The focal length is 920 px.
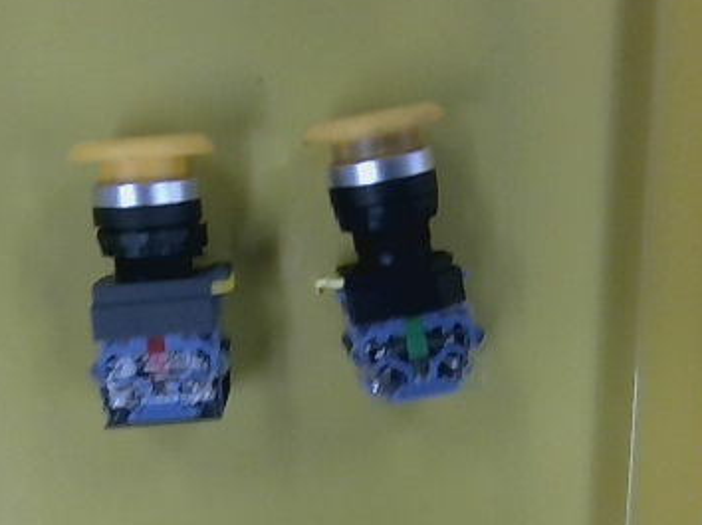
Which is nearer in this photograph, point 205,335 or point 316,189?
point 205,335

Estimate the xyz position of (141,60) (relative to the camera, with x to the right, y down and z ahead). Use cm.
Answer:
(-5.9, -5.7, 26.1)

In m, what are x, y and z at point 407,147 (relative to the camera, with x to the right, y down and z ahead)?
(0.015, -0.031, 0.250)

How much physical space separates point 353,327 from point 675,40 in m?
0.119

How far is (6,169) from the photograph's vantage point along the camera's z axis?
0.853 feet

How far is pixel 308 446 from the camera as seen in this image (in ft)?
0.901

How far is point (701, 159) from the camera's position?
0.257 m

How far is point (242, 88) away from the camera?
264 mm

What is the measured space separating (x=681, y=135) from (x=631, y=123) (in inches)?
0.58

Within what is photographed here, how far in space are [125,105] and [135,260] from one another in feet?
0.168

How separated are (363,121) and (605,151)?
7.1cm

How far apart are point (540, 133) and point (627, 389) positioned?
0.080 meters

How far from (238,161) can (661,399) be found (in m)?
0.139

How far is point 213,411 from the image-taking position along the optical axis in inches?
9.52

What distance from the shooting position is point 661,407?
0.271 metres

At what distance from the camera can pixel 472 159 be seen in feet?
0.890

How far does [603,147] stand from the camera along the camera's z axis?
27.3 cm

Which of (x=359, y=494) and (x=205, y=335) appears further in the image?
(x=359, y=494)

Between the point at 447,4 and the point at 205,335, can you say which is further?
the point at 447,4

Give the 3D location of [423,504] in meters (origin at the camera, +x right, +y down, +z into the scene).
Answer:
(0.022, 0.073, 0.279)

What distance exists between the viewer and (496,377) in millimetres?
277
